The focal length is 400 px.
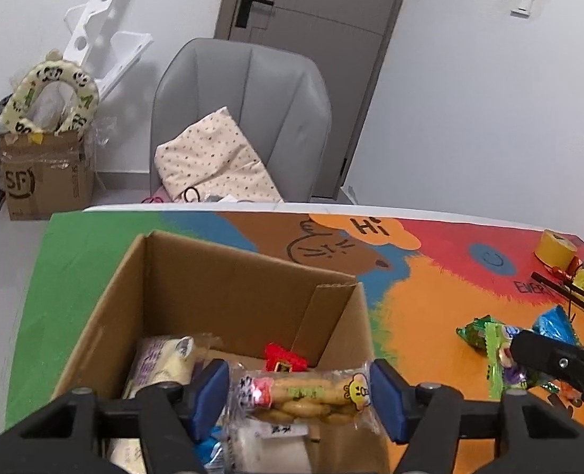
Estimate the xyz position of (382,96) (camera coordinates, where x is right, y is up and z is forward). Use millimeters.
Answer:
(463, 740, 1940)

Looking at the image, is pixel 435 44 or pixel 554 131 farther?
pixel 435 44

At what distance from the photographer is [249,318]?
0.945 ft

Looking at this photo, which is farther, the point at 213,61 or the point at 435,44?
the point at 435,44

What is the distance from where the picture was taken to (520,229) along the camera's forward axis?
752mm

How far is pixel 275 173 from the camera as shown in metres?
1.079

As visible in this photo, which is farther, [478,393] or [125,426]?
[478,393]

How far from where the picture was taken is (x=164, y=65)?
1643 mm

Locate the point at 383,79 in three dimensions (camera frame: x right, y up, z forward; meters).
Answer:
(0.470, 0.836, 1.925)

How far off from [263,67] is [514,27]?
92.6 centimetres

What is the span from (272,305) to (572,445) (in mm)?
237

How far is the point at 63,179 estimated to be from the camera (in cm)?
144.9

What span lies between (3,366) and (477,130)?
1805mm

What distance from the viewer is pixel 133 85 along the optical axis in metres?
1.640

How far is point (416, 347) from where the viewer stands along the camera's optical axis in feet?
1.232

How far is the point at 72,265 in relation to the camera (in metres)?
0.358

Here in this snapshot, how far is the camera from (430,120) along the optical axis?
1.589 metres

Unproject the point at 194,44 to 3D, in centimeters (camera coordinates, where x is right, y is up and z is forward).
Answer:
(-26.0, 51.9, 94.7)

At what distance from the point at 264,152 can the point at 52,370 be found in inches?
35.41

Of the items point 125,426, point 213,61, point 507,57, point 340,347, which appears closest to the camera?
point 125,426

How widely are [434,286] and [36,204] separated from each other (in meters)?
1.653

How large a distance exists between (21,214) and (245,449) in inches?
69.27

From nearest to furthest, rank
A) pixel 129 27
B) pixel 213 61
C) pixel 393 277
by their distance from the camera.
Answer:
pixel 393 277
pixel 213 61
pixel 129 27
